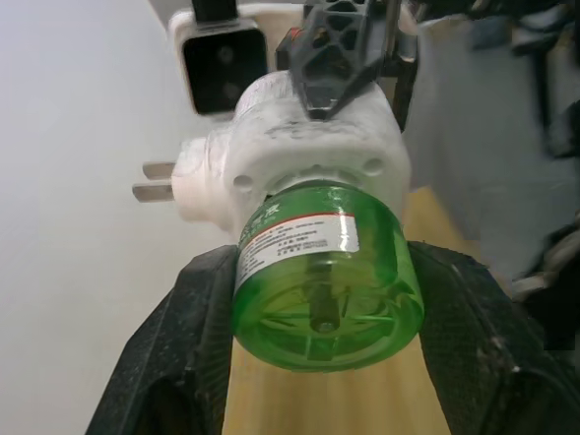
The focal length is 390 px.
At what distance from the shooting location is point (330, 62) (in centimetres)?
11.2

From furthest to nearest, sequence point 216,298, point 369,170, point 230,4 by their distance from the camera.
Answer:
point 230,4
point 369,170
point 216,298

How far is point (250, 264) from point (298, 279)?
0.45 inches

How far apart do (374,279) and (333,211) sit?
0.017m

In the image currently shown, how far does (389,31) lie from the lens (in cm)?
13.5

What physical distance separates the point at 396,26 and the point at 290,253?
10.2 cm

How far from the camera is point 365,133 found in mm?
99

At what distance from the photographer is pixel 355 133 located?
0.324ft

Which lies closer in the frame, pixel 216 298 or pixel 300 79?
pixel 216 298

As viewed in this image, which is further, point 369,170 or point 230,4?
point 230,4

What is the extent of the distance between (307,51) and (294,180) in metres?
0.042

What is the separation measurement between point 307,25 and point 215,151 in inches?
2.02

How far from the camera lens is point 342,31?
0.119 meters

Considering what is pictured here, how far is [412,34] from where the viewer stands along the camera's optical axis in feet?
0.486

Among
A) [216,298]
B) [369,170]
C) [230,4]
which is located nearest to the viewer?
[216,298]

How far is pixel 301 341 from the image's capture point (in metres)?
0.087

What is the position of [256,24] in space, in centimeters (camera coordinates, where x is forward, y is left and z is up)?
(17.4, 1.5, 8.6)

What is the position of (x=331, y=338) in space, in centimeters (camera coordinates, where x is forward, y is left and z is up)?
(8.7, -0.9, -2.7)

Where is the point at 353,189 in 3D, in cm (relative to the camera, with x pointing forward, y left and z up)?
(9.6, -1.5, 0.7)

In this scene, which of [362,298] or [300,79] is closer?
[362,298]

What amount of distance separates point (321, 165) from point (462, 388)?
0.192ft

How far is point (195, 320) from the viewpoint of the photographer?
65 millimetres

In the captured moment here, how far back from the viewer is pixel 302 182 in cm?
10.0
